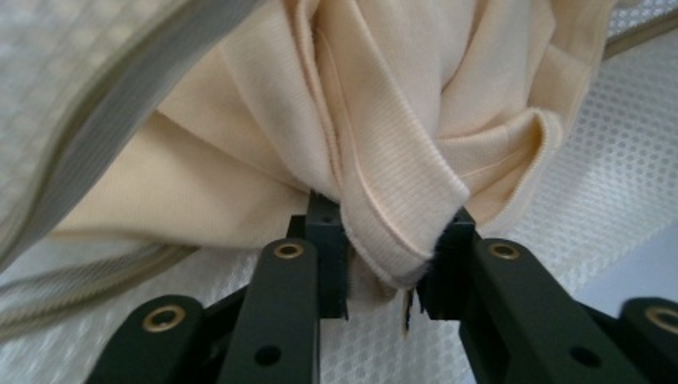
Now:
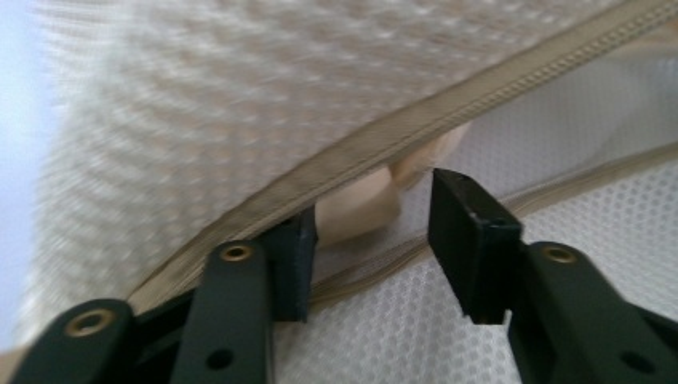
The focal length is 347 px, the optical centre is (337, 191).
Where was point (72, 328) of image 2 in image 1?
on the gripper
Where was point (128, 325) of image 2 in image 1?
on the gripper
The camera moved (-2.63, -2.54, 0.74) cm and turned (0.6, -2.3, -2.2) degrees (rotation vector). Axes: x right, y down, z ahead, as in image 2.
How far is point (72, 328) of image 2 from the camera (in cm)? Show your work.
In image 1: it moves with the camera, so can't triangulate
Depth by eye ≈ 5.5 cm
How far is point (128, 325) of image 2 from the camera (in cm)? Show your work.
In image 1: it moves with the camera, so can't triangulate
Depth by eye ≈ 5.6 cm
